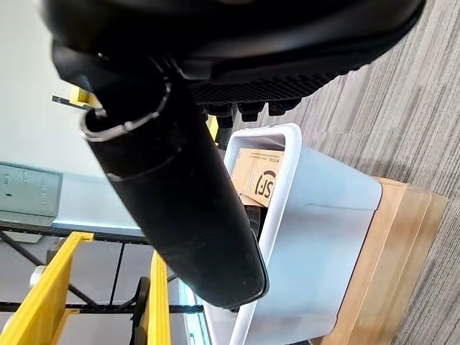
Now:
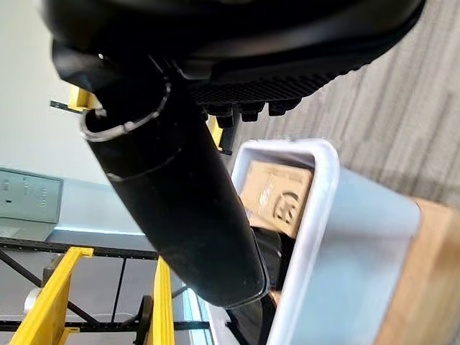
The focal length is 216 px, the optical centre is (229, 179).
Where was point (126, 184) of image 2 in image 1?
on the gripper
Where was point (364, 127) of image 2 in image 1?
[347, 120]
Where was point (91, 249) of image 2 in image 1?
[92, 234]
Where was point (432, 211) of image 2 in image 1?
[391, 187]
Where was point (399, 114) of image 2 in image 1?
[376, 107]
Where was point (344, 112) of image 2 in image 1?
[330, 106]
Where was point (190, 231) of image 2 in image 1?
on the gripper
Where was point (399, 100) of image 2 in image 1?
[377, 95]
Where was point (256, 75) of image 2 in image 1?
on the gripper
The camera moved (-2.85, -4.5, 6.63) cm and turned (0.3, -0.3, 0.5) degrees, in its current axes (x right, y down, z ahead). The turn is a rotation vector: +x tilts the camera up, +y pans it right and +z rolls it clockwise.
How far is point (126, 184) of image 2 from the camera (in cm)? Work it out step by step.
Same point in image 1: it moves with the camera, so can't triangulate
Estimated depth ≈ 5.7 cm
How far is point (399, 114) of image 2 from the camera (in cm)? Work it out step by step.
Same point in image 1: (376, 107)
Lens distortion: small
Corrected for the turn = (376, 107) rotated by (-0.3, 0.3, -0.5) degrees = (377, 107)
Parallax in x = 377 − 399 = -22 px
Pixels from centre = 377 − 229 = 148 px
Depth = (focal length × move right − pixels from centre × move ahead) ÷ parallax = (216 × (-2.85) − 148 × 6.63) ÷ (-22) = (-615.6 − 981.24) ÷ (-22) = -1596.84 ÷ (-22) = 72.6 cm
